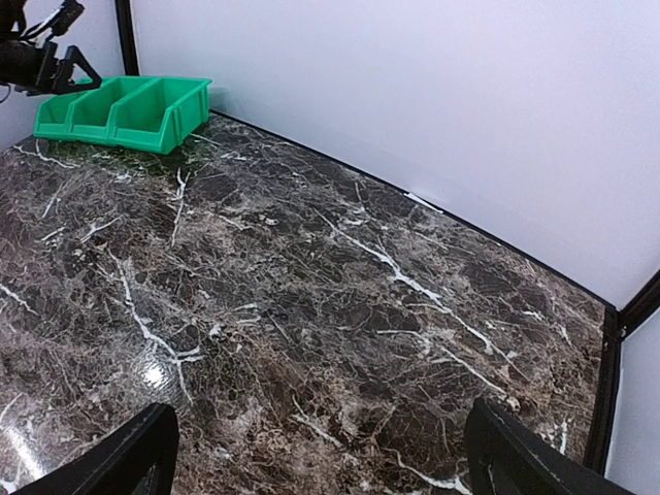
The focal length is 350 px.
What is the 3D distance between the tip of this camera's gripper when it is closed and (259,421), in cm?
20.5

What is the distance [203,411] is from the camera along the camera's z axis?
10.61 inches

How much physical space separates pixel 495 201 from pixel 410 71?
0.216m

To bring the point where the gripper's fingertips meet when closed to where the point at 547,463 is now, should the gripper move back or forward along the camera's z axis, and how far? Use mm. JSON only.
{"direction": "back", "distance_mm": 38}

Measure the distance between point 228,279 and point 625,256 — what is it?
1.715ft

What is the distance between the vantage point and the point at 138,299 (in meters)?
0.341

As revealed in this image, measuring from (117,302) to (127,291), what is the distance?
0.018 m

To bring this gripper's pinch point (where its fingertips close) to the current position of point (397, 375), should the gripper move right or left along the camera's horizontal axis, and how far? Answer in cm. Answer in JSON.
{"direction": "right", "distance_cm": 7.1}

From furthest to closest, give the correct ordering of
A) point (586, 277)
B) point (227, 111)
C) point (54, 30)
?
point (227, 111)
point (586, 277)
point (54, 30)

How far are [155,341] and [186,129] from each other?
0.391 m

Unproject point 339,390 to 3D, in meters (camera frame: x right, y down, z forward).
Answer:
(0.017, 0.126, 0.296)

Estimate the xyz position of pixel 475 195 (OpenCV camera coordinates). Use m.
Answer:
(0.224, -0.076, 0.473)

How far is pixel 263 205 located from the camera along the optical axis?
0.460 metres

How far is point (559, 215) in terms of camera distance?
40.6 centimetres

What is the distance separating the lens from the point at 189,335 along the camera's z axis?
0.319 metres

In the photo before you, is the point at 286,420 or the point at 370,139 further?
the point at 370,139

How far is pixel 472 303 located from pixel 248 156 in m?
0.395

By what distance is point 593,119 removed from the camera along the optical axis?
0.312m

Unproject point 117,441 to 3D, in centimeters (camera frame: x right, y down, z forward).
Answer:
(-4.8, 4.6, 6.6)

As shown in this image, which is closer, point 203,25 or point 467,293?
point 467,293

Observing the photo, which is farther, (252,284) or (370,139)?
(370,139)

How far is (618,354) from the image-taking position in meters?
0.343

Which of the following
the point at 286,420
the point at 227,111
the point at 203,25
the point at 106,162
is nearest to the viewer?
the point at 286,420

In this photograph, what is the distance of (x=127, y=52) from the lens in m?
0.735

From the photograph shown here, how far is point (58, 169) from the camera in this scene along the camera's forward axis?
1.635ft

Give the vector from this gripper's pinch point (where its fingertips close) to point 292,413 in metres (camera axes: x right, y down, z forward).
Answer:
(-0.024, 0.088, 0.184)

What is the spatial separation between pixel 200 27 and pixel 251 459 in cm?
72.0
